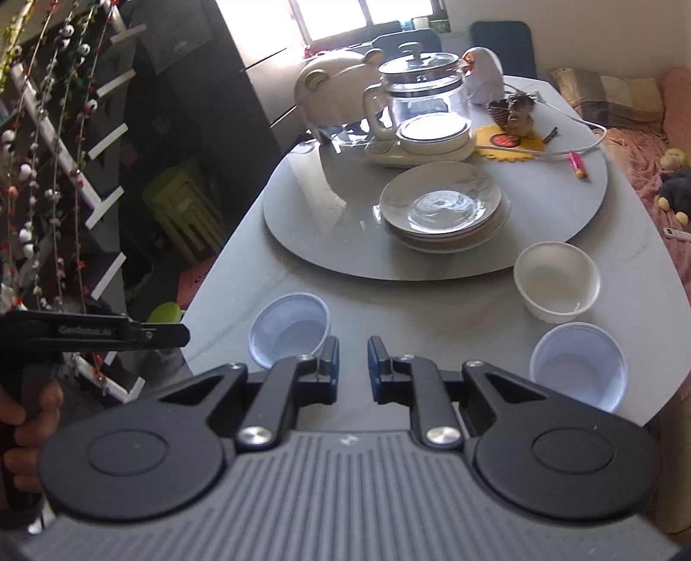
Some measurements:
**Question:** What's the depth to the spot at (212,176)? Report lengths in metres.
**Answer:** 1.964

**Question:** distance camera the spot at (592,240)
Report lengths in metres.
**Answer:** 0.388

**Question:** What distance separates the spot at (212,176) from the spot at (430,83)? Report lengths in metres.
**Answer:** 1.865

**Question:** depth check: the spot at (523,515) vs the spot at (554,134), which is farther
**Answer:** spot at (554,134)

**Question:** please estimate depth for the spot at (430,83)
Report lengths in metres.
**Answer:** 0.462

**Question:** Guess how far the spot at (375,185) is from the lens. Report lengths in metres.
**Answer:** 0.609

